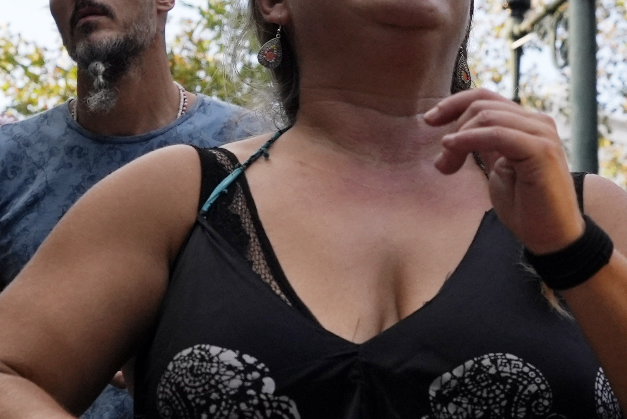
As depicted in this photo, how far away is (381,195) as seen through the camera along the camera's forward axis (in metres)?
2.22

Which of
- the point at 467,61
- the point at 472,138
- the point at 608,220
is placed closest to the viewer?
the point at 472,138

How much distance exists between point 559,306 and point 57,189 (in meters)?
2.02

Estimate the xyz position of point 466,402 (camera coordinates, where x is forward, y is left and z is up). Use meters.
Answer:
(1.91, -0.20, -0.26)

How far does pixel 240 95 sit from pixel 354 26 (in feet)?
2.03

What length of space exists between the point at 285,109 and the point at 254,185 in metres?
0.38

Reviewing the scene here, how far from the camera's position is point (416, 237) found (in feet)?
7.00

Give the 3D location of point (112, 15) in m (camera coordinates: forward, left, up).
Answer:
(4.30, 0.60, 0.58)

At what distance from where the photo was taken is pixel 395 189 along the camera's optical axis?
88.0 inches

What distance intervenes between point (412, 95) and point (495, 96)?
483 mm

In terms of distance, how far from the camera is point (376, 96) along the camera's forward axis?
2315 millimetres

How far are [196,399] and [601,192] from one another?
70cm

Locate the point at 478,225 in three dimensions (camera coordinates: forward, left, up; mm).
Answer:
(2150, -246, -24)

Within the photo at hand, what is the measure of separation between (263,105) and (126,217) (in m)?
0.61

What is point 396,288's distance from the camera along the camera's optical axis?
2.05 metres

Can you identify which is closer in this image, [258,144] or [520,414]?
[520,414]

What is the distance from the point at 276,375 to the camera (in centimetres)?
192

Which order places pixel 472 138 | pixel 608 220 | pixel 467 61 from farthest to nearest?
pixel 467 61 → pixel 608 220 → pixel 472 138

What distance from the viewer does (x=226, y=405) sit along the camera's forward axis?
6.29 feet

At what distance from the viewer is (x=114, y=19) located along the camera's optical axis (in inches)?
169

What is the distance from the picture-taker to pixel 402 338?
1.93 metres

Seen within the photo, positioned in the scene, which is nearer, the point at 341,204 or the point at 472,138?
the point at 472,138

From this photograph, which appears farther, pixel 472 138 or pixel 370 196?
pixel 370 196
